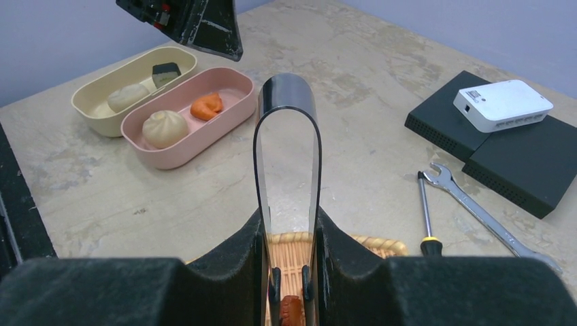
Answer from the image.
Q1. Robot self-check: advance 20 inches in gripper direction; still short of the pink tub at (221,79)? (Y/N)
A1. N

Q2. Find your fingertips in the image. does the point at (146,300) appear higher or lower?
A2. The point at (146,300) is lower in the image.

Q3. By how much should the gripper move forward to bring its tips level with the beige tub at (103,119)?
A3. Looks like 9.4 inches.

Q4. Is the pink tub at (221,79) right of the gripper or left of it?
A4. Left, that's it.

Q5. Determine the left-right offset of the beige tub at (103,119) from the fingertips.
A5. Maybe 10.1 inches to the left.

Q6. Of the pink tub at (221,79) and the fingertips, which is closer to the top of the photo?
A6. The pink tub at (221,79) is nearer the top of the photo than the fingertips.

